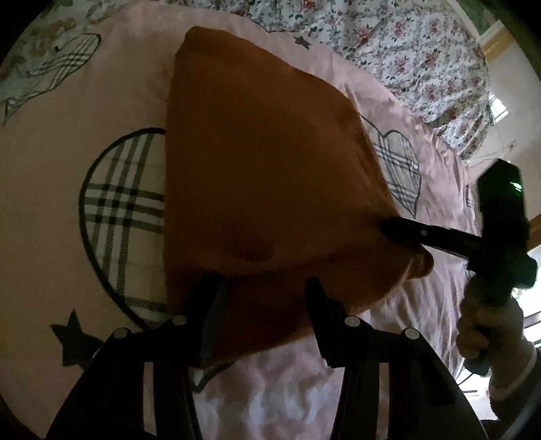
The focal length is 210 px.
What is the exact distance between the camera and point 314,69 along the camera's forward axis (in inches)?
11.35

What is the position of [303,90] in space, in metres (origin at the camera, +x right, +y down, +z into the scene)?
(0.046, -0.170, 0.216)

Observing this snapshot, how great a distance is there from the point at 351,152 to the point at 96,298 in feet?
0.918

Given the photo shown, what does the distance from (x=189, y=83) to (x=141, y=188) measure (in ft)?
0.368

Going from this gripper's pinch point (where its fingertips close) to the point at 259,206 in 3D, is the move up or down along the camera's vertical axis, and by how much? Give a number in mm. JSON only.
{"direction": "up", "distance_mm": 50}

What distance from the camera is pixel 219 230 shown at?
0.140 m

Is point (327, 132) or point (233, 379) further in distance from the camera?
point (327, 132)

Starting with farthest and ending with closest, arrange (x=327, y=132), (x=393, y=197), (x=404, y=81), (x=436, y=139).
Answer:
1. (x=436, y=139)
2. (x=404, y=81)
3. (x=393, y=197)
4. (x=327, y=132)

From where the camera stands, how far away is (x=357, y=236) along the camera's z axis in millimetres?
186

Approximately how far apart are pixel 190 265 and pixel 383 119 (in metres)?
0.448

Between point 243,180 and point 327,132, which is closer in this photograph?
point 243,180

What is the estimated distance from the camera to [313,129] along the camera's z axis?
19.5 centimetres

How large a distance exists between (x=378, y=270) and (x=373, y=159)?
0.144 metres

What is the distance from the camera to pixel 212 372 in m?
0.117

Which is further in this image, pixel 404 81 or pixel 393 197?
pixel 404 81

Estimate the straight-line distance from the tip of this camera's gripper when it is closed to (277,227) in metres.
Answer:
0.044

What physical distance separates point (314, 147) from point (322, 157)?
1.3 cm

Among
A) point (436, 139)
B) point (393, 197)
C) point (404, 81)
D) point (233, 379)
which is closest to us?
point (233, 379)

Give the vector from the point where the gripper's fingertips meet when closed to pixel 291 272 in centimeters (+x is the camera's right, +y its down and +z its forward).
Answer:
(1.9, -0.1, 2.3)

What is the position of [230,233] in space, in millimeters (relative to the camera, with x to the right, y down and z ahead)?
(-25, 4, 143)

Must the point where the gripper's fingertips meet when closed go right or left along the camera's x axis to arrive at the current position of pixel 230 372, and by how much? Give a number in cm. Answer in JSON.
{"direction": "left", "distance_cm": 2.6}

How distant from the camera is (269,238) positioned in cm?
15.1

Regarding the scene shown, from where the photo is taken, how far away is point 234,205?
0.149 m

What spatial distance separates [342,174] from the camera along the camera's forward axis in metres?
0.196

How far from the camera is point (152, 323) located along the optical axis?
0.113 m

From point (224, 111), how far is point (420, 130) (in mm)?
586

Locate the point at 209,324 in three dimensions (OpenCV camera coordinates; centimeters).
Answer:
(-2.5, 4.2, 8.2)
